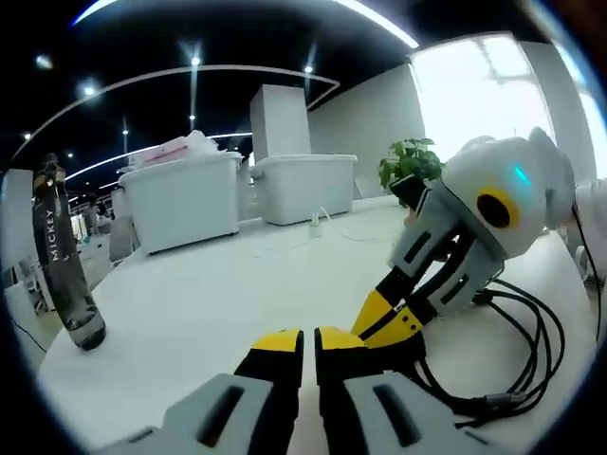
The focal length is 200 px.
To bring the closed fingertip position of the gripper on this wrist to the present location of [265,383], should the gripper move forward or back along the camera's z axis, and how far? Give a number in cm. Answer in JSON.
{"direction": "back", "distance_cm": 7.2}

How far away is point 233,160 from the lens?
1.962 feet

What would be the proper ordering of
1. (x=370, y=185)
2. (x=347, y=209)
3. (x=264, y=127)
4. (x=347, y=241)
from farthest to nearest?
1. (x=264, y=127)
2. (x=370, y=185)
3. (x=347, y=209)
4. (x=347, y=241)

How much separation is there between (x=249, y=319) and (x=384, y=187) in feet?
2.748

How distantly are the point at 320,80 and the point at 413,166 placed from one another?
2978 millimetres

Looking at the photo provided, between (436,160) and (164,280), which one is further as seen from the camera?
(436,160)

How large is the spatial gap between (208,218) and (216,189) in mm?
100

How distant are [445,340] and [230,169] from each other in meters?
0.671

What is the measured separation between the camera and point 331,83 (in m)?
2.925

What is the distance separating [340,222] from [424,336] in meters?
0.531

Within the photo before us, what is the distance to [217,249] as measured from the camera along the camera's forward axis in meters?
0.498

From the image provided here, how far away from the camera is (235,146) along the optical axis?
5111 millimetres

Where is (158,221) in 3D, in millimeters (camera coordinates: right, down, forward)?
(-480, -29, 501)

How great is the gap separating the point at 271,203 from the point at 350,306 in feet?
1.860

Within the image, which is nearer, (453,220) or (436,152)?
(453,220)

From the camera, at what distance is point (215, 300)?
0.244m

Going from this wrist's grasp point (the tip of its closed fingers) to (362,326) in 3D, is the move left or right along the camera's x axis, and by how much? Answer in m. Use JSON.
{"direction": "right", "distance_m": 0.041}

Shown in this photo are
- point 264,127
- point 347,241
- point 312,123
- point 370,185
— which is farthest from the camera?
point 312,123

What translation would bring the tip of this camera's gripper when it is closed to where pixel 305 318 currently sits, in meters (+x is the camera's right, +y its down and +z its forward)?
(-0.002, 0.044, 0.074)

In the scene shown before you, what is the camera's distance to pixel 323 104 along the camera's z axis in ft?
11.901

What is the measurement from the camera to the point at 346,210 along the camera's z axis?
2.770 ft

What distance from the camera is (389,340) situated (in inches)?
4.68

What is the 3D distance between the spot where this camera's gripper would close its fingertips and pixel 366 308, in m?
0.045

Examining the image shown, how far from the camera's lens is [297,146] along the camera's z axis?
288.7cm

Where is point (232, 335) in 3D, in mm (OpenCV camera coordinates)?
(-80, 108, 175)

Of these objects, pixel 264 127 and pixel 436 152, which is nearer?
pixel 436 152

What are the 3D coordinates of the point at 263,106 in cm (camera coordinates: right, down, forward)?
(-71.1, -188.0, 254.9)
